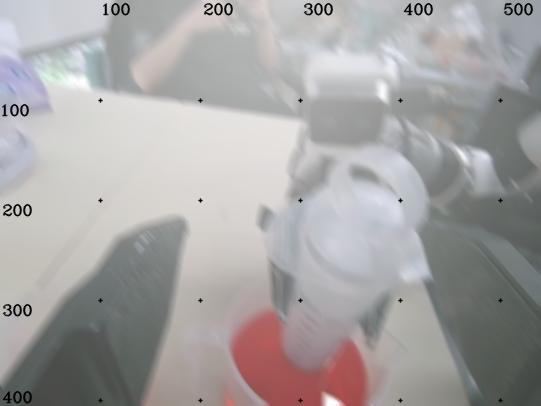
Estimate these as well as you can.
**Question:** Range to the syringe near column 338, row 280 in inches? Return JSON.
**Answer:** {"result_in": 4.9}

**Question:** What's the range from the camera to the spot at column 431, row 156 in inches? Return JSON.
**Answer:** {"result_in": 12.1}

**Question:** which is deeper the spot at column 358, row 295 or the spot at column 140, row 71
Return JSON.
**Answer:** {"result": "spot at column 140, row 71"}

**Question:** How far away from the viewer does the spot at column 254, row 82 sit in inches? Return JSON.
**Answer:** {"result_in": 42.0}

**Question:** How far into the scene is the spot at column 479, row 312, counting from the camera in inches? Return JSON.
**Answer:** {"result_in": 2.8}

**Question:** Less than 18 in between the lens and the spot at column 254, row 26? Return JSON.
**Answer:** {"result": false}

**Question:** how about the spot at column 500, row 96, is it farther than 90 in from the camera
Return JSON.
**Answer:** {"result": false}

